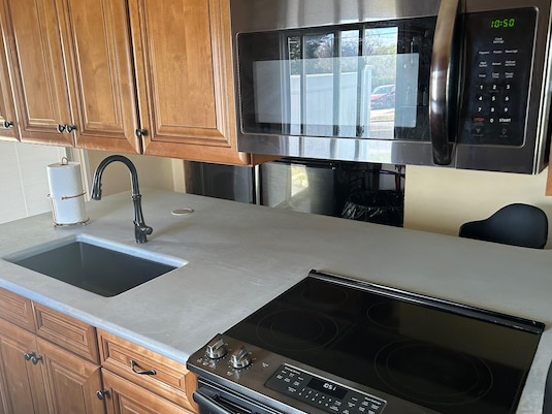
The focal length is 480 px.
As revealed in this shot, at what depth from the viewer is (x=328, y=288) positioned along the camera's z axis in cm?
141

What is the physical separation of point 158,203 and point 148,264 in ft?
2.04

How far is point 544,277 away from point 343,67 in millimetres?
872

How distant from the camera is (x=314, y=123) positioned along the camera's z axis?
1.23 meters

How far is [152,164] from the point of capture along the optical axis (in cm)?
323

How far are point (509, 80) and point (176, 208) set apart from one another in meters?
1.61

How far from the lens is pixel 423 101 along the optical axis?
41.8 inches

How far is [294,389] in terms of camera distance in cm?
98

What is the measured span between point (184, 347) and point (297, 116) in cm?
65

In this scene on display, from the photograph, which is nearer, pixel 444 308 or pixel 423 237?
pixel 444 308

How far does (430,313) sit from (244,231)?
0.86 meters

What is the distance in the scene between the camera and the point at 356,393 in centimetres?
95

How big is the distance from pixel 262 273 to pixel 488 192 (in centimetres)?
152

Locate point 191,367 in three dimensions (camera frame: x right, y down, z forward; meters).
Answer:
(-0.19, 0.36, 1.07)

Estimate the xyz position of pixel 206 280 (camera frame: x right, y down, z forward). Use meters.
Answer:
(-0.21, 0.23, 1.46)

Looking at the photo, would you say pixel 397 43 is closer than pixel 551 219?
Yes

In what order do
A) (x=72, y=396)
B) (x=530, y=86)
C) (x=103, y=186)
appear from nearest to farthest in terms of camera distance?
(x=530, y=86)
(x=72, y=396)
(x=103, y=186)

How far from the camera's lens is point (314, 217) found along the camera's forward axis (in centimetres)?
204

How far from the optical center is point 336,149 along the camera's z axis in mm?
1208

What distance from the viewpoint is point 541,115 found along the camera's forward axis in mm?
972

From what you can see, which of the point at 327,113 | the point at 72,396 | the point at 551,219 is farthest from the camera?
the point at 551,219

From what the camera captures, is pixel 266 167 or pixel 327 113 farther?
pixel 266 167

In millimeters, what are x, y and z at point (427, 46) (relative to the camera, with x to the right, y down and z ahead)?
(328, -346, 1034)
